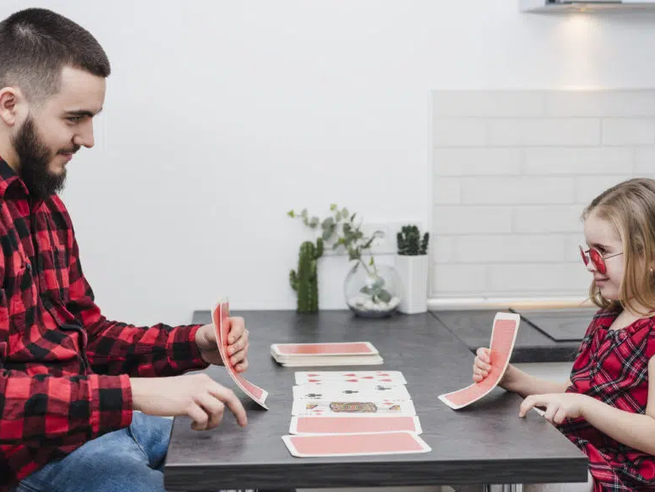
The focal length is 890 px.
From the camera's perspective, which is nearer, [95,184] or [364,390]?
[364,390]

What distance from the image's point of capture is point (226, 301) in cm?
176

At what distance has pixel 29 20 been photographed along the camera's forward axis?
1660 mm

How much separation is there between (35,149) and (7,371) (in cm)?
44

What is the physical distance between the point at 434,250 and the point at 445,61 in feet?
2.03

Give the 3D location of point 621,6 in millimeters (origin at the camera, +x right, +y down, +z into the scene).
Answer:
(893, -727, 2740)

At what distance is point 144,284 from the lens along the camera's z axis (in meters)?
2.89

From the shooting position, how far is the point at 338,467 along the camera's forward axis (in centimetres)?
138

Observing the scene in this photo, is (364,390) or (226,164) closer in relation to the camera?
(364,390)

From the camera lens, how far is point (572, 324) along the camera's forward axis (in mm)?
2688

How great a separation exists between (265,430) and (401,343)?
3.00 ft

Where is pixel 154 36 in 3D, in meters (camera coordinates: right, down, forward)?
(-0.55, -0.66, 2.81)

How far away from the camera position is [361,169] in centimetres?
292

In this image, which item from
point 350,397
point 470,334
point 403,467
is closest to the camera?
point 403,467

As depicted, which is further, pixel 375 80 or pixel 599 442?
pixel 375 80

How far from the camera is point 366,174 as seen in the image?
9.61 feet

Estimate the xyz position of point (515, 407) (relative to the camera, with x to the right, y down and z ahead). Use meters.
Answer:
(0.36, 0.31, 1.73)

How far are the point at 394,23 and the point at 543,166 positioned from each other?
679 mm

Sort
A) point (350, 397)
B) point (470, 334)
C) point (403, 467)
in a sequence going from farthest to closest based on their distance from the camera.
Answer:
point (470, 334), point (350, 397), point (403, 467)

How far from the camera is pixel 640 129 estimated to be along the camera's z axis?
296 centimetres

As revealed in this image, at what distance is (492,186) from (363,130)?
0.46 m

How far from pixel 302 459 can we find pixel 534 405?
0.51m

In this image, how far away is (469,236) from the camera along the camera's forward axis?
2.97 meters
